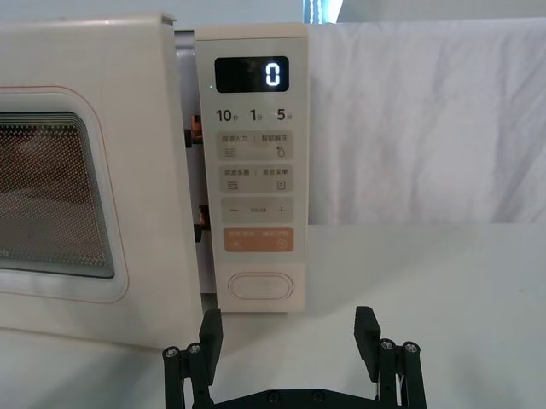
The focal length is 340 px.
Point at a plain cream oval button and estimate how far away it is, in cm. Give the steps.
Location: (260, 287)
Edge pixels: (228, 286), (293, 286)
Span in pixels = 293 - 228 = 65 px
Actual span ≈ 5.7 cm
Distance = focal length × actual span / span in pixels = 340 × 5.7 / 65 = 29.8 cm
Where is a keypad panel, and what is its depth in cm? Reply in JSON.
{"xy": [253, 170], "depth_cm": 26.0}
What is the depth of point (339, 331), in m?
0.303
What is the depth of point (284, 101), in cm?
24.2
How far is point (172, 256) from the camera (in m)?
0.214
